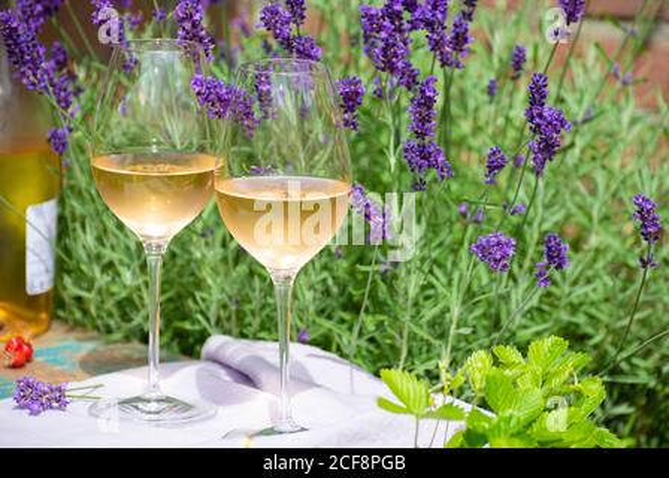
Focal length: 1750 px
Determine whether the second wine glass at [284, 181] is located at a distance greater than 200 cm from the camera.
=> No
Of the lavender sprig at [645, 260] and the green leafy plant at [512, 399], which sits deeper in the scene?
=> The lavender sprig
From the camera, how far is the wine glass at [153, 179]?
=> 106.8 cm
How far away from the viewer does the spot at pixel [314, 212] sit?
=> 101.8 cm
